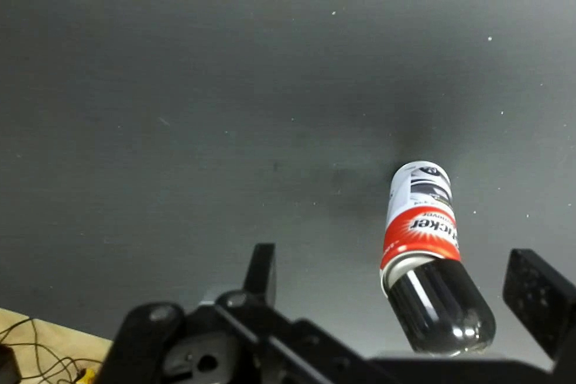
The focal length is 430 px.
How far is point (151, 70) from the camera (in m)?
0.40
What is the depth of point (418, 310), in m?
0.26
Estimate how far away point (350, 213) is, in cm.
43.5
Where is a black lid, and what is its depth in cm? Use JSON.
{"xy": [441, 309], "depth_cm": 24.7}
